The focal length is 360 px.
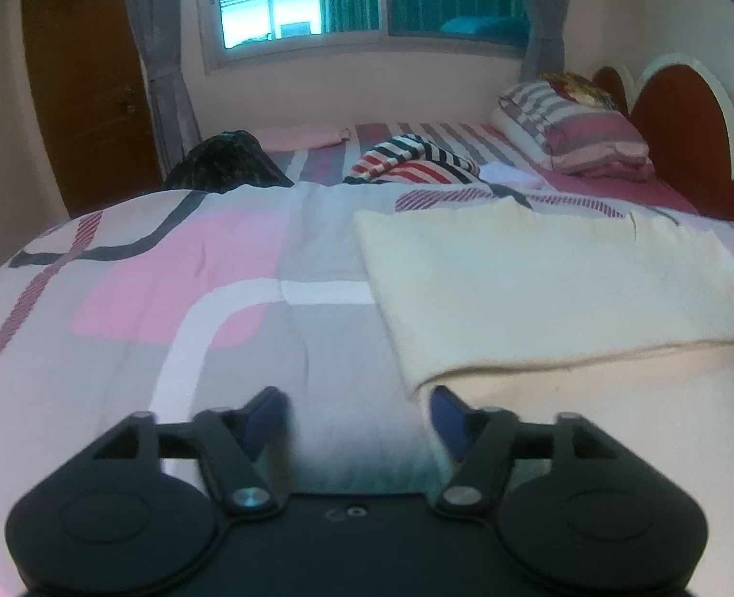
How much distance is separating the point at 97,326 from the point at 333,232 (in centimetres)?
18.3

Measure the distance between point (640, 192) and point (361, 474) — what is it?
1437mm

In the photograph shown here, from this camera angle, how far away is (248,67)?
1374 millimetres

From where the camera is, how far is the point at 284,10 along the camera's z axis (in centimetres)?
131.2

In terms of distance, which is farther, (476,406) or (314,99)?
(314,99)

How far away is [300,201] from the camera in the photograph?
1.021ft

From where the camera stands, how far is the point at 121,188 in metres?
1.592

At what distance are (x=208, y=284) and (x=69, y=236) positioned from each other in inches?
9.01

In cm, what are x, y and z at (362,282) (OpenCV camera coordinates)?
(-0.3, -1.0, 21.5)

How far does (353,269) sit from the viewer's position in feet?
0.743

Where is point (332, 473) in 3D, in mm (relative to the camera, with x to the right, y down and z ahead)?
(-13, 68, 127)

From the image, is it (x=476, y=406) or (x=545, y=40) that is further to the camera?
(x=545, y=40)

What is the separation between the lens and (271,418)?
12.7 centimetres

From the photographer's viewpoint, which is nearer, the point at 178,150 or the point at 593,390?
the point at 593,390

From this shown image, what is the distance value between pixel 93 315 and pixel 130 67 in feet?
6.012

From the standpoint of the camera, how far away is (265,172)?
688 millimetres

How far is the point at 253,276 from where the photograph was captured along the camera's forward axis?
0.225 m

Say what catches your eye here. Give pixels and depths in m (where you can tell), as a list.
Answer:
- cream cloth (550, 291): 0.207 m
- red headboard (680, 127)
